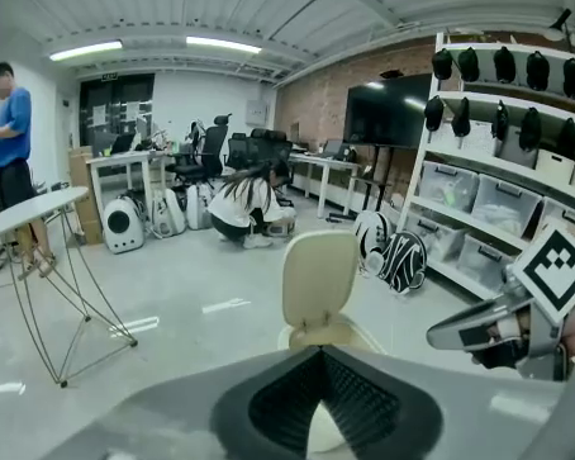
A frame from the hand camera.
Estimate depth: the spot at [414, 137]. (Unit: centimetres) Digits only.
139.0
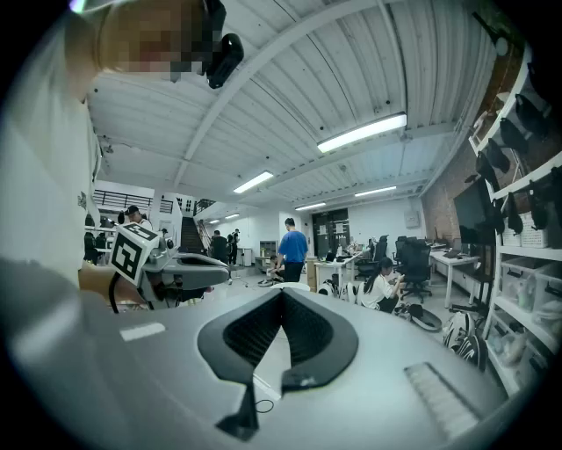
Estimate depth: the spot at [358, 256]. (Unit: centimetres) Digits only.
355.2
